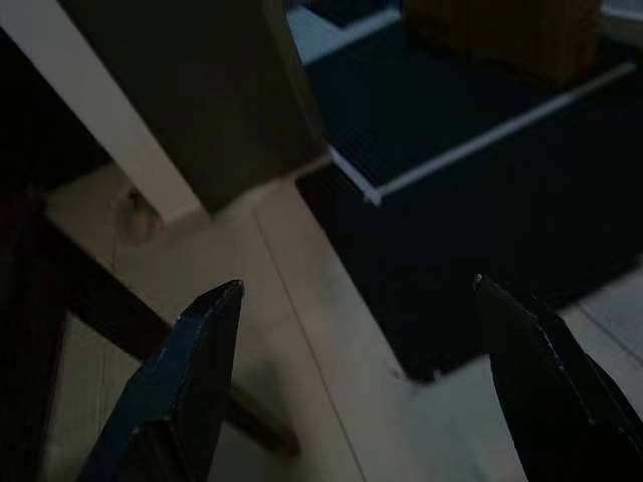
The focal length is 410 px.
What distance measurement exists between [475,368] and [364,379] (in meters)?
0.22

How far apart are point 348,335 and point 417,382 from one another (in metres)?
0.18

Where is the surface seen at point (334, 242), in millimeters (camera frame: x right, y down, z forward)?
(21, 3, 1134)

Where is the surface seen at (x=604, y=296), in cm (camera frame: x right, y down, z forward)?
(54.5, 10.9, 81.0)

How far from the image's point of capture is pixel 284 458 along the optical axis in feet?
2.56

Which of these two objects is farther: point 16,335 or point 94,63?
point 94,63

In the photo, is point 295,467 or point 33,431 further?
point 295,467

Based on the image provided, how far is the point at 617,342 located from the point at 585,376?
0.84 metres

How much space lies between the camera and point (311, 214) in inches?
49.08

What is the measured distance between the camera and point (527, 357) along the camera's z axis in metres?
0.09

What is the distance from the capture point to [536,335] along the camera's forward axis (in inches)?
3.25

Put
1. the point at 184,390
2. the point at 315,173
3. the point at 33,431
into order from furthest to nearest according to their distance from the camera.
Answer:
1. the point at 315,173
2. the point at 33,431
3. the point at 184,390

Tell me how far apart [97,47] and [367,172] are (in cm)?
79.6

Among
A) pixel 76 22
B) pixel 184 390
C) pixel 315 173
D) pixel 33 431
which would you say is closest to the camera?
pixel 184 390

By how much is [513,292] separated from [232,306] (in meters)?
0.07

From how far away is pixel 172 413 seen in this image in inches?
2.62

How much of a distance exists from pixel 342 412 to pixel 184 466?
80.7 centimetres

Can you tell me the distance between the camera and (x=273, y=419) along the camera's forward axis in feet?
2.46

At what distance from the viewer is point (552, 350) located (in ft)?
0.26

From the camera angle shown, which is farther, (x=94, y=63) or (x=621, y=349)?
(x=94, y=63)

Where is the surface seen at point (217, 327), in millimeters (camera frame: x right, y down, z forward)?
(-24, 19, 91)

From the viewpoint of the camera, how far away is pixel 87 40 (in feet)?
3.30

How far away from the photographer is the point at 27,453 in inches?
9.76
